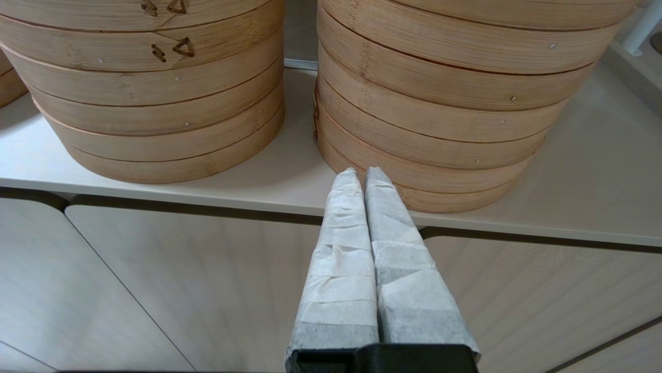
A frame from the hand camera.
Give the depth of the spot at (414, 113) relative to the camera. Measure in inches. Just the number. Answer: 10.2
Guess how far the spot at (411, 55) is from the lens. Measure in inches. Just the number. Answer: 9.2
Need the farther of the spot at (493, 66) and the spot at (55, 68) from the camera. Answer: spot at (55, 68)
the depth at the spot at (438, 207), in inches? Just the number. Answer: 12.6
